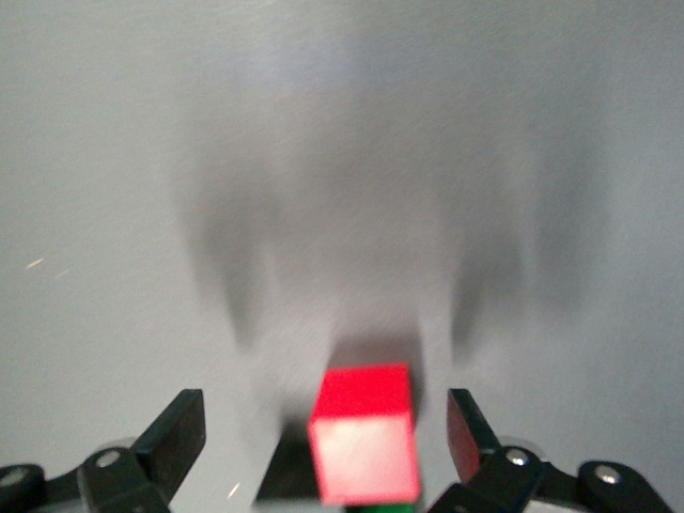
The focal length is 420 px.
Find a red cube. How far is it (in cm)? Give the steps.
Position in the image: (362, 444)
Edges: (309, 439), (414, 432)
Span in pixels = √((414 − 309)² + (439 − 432)²) = 105 px
Physical span ≈ 3.6 cm
Depth = focal length × physical span ÷ span in pixels = 420 × 3.6 ÷ 105 = 14.4 cm
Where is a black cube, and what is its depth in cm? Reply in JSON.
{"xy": [286, 469], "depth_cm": 17.0}
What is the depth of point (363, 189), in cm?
15.4
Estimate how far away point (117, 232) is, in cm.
16.6
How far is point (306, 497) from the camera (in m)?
0.157
